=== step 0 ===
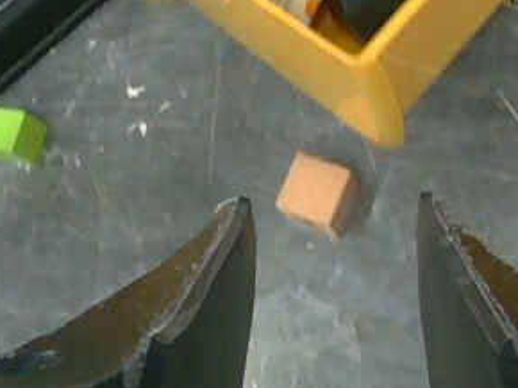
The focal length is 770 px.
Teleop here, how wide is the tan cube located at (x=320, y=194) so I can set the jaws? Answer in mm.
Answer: The breadth of the tan cube located at (x=320, y=194) is about 37 millimeters.
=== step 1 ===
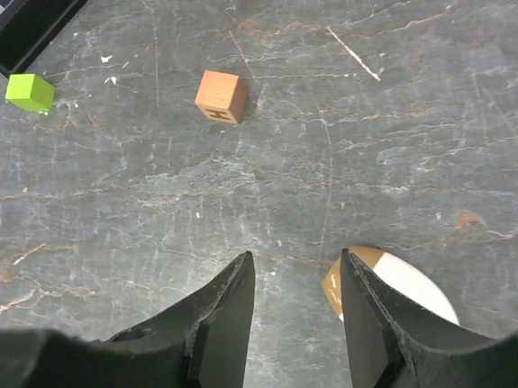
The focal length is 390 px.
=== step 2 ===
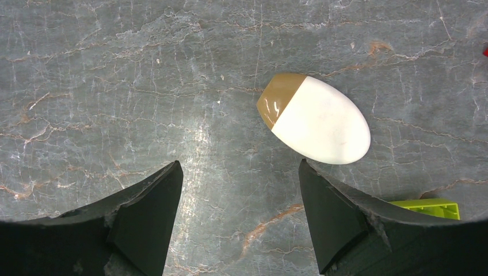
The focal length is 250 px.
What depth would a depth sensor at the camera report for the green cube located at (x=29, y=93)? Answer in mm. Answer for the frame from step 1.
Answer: From where the picture was taken, the green cube located at (x=29, y=93) is about 340 millimeters away.
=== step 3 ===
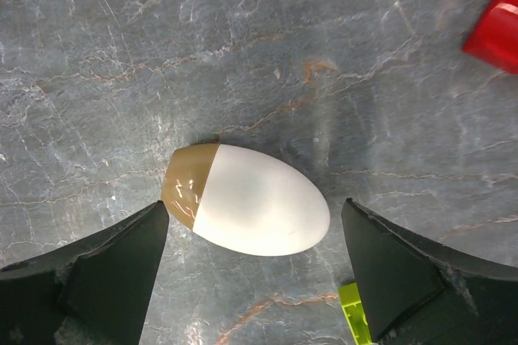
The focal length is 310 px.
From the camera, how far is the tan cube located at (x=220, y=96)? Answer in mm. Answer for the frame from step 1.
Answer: The tan cube located at (x=220, y=96) is at a depth of 306 millimeters.
